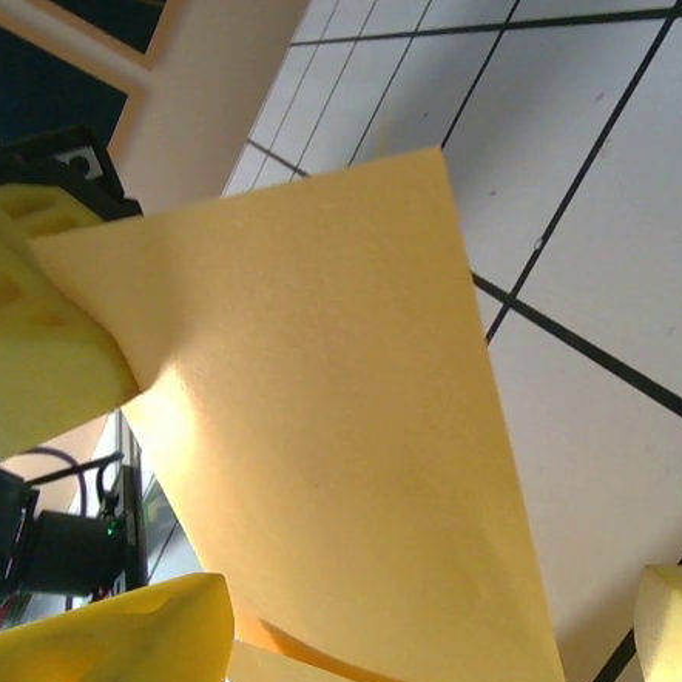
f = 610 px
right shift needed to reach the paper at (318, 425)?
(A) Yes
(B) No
(B) No
